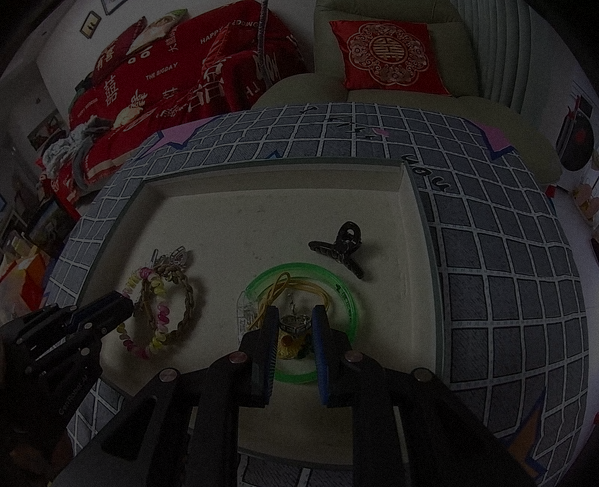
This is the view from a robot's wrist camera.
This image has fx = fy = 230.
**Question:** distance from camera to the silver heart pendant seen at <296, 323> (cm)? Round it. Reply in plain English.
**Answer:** I'd say 13cm.

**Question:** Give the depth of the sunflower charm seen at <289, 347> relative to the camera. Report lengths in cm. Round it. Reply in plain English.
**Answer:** Roughly 13cm.

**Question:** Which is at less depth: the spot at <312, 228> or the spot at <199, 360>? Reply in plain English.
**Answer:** The spot at <199, 360>, it seems.

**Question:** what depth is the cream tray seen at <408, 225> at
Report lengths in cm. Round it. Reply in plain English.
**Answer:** It's 16cm away.

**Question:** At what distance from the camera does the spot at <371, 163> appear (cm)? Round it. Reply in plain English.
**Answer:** Looks like 17cm.

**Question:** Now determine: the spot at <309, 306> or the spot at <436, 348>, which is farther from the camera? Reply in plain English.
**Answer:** Looks like the spot at <309, 306>.

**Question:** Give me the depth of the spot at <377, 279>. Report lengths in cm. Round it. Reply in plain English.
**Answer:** The camera is 15cm from the spot at <377, 279>.

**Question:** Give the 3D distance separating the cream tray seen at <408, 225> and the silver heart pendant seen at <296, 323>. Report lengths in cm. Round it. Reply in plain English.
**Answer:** Estimated: 11cm.

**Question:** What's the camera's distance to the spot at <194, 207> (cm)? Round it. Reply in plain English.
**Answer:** The spot at <194, 207> sits about 22cm away.

